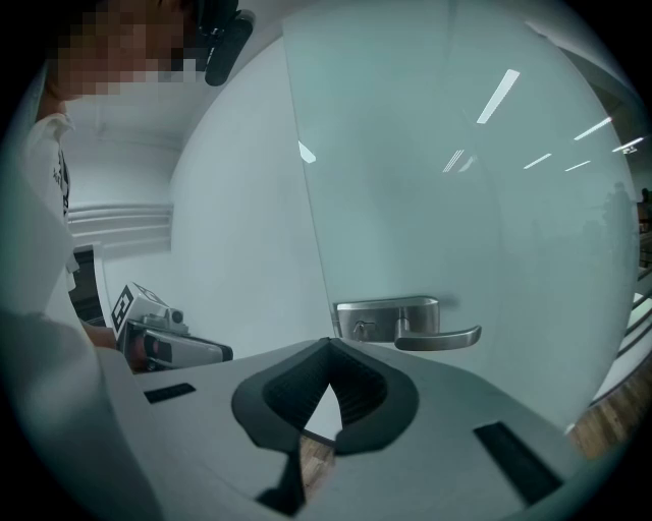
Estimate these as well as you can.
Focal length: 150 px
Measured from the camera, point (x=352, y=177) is 24 centimetres away.
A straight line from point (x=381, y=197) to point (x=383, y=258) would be 10 centimetres long.
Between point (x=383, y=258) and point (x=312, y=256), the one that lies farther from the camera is point (x=312, y=256).
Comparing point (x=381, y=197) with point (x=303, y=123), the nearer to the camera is point (x=381, y=197).
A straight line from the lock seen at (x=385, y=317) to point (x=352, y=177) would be 24 centimetres long.
